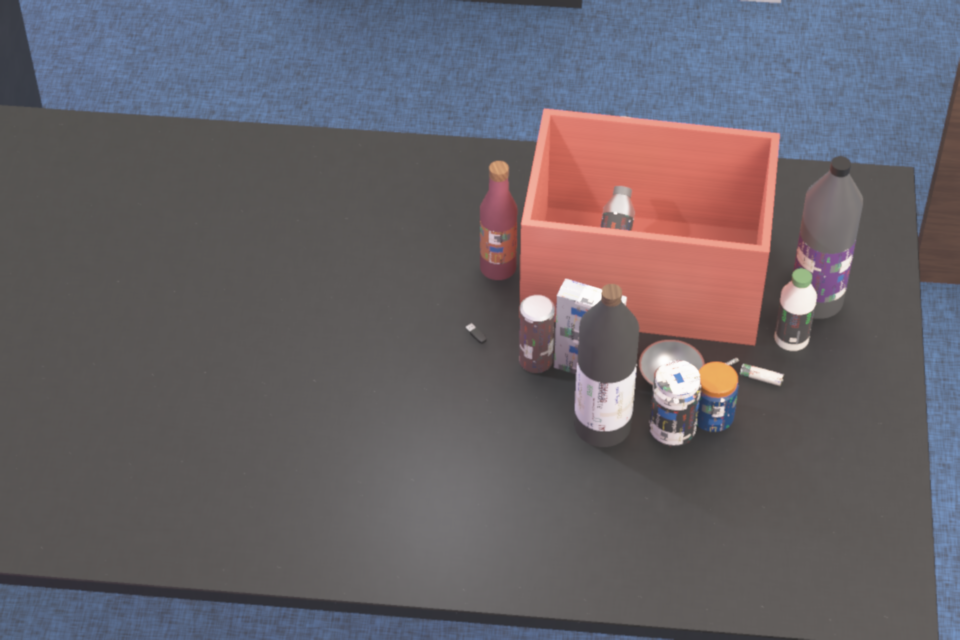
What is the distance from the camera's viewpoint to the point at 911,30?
17.042ft

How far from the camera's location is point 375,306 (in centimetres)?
339.3

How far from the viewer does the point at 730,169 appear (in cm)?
339.8

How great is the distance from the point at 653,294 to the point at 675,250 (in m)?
0.110

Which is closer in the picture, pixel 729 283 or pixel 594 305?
pixel 594 305

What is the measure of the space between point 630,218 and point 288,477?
2.262 ft

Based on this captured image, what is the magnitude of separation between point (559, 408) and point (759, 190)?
51.3 centimetres

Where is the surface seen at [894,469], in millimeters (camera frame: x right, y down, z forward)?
(630, 227, 3177)

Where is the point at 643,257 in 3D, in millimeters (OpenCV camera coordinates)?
(252, -96, 3223)

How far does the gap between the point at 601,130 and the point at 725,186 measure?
23.0 centimetres

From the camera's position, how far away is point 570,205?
3.520 m

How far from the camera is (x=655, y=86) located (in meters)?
5.064

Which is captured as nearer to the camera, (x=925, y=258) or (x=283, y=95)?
(x=925, y=258)

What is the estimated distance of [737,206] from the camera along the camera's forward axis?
11.351 feet

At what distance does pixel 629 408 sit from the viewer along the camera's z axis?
3.166 metres

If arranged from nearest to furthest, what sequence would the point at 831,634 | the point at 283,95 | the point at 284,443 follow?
the point at 831,634 < the point at 284,443 < the point at 283,95

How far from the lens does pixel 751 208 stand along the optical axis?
345.8 centimetres
